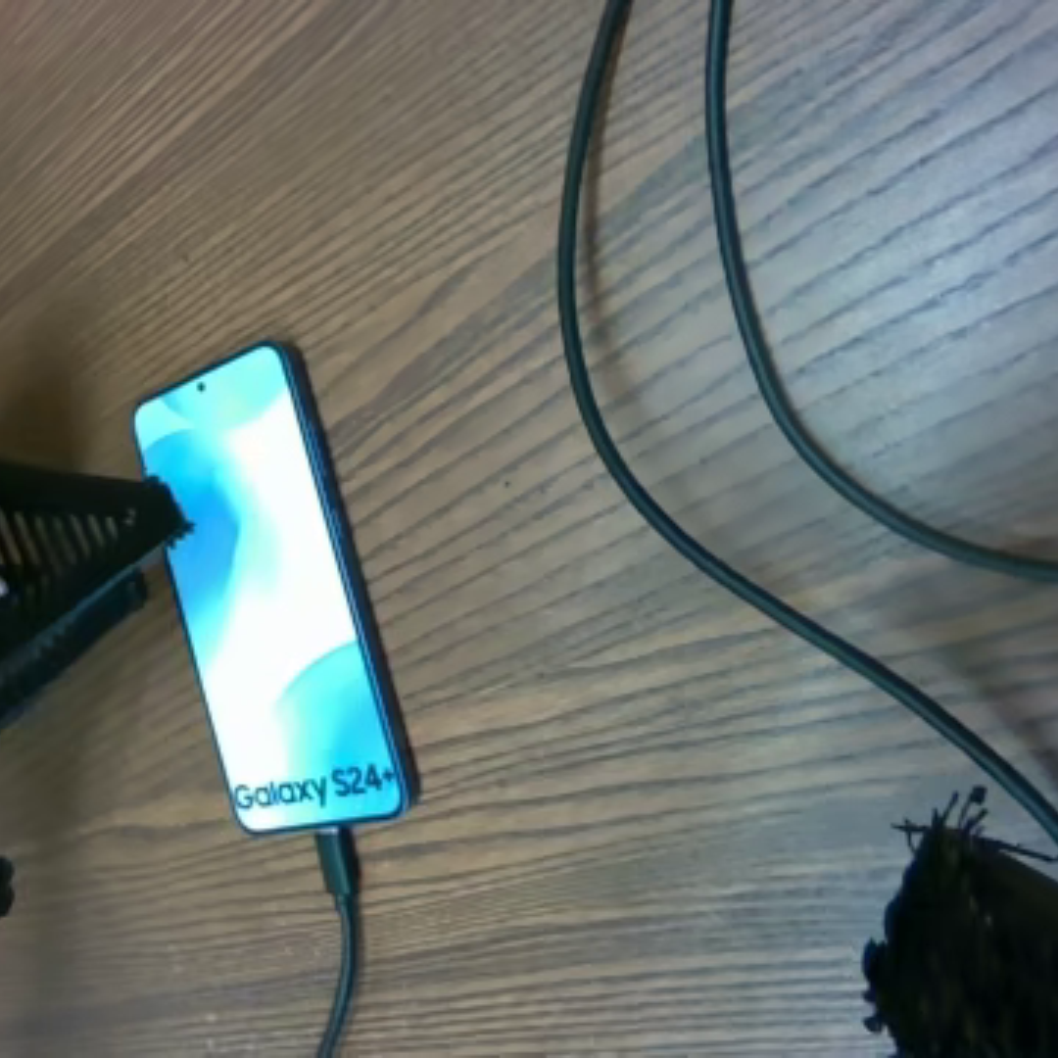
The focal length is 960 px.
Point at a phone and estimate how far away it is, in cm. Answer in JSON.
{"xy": [227, 430], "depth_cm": 31.9}
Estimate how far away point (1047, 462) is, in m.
0.215
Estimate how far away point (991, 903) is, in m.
0.080
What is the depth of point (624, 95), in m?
0.254
